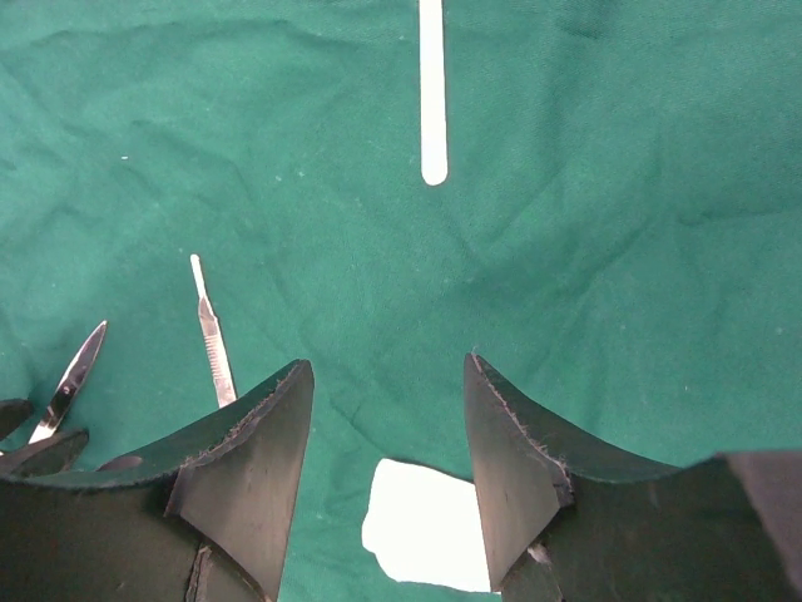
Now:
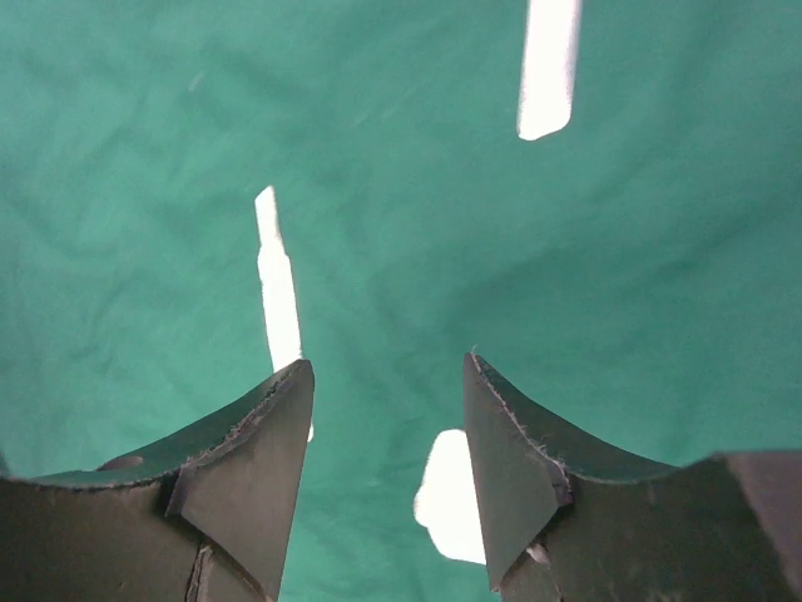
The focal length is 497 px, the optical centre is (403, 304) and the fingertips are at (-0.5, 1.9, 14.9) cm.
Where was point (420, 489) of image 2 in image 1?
[365, 518]
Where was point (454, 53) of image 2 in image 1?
[353, 117]
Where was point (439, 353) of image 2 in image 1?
[369, 386]
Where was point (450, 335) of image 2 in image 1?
[377, 369]
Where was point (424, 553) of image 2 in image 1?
[373, 579]
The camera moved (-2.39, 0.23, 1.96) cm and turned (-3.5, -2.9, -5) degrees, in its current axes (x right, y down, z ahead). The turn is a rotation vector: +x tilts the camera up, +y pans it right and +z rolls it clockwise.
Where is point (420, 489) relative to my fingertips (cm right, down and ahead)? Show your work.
Match in image 1: (365, 518)
Lens distortion: small
Corrected for the turn = (365, 518) rotated by (3.5, 2.9, 5) degrees = (374, 479)
Disparity in x = 374 - 420 = -46 px
Pixels from centre = 374 - 403 = -29 px
Depth = (focal length × move right - pixels from centre × move ahead) / disparity = (497 × (-2.39) - (-29) × 1.96) / (-46) = (-1187.83 - (-56.84)) / (-46) = -1130.99 / (-46) = 24.6 cm
Right of the camera = (x - centre x) × depth / focal length = (420 - 403) × 24.6 / 497 = 0.8 cm
Down from the camera = (y - centre y) × depth / focal length = (489 - 304) × 24.6 / 497 = 9.2 cm
Offset = (right, down, depth) - fingertips = (0.8, 9.2, 24.6) - (-0.5, 1.9, 14.9) = (1.3, 7.3, 9.7) cm
Between the fingers? no
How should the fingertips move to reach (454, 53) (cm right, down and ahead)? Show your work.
Match in image 1: (353, 117)
Lens distortion: small
Corrected for the turn = (353, 117) rotated by (3.5, 2.9, 5) degrees = (396, 79)
Disparity in x = 396 - 454 = -58 px
Pixels from centre = 396 - 403 = -7 px
Depth = (focal length × move right - pixels from centre × move ahead) / disparity = (497 × (-2.39) - (-7) × 1.96) / (-58) = (-1187.83 - (-13.72)) / (-58) = -1174.11 / (-58) = 20.2 cm
Right of the camera = (x - centre x) × depth / focal length = (454 - 403) × 20.2 / 497 = 2.1 cm
Down from the camera = (y - centre y) × depth / focal length = (53 - 304) × 20.2 / 497 = -10.2 cm
Offset = (right, down, depth) - fingertips = (2.1, -10.2, 20.2) - (-0.5, 1.9, 14.9) = (2.6, -12.1, 5.3) cm
Between the fingers? no
